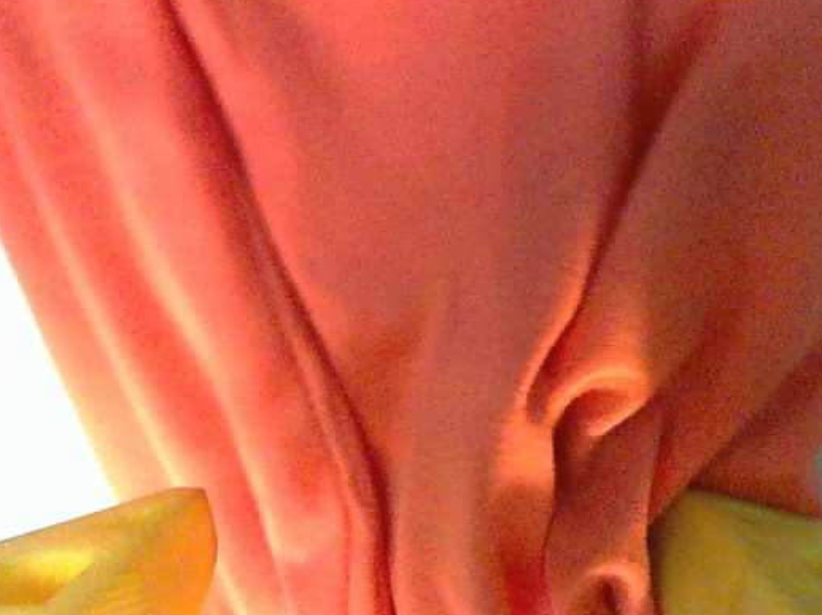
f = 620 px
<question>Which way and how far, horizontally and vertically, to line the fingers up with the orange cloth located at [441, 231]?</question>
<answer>0.0 inches to the right, 1.6 inches up</answer>
